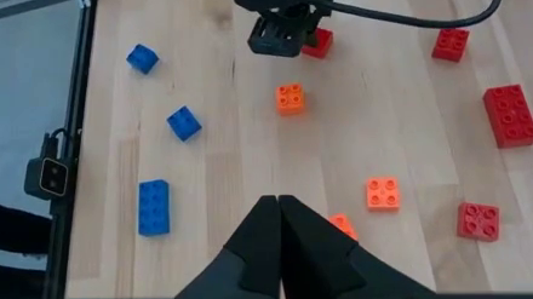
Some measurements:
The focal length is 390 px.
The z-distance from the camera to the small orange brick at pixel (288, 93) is 0.488 meters.
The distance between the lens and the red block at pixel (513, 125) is 0.406 meters.
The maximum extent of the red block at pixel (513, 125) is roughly 0.066 meters.
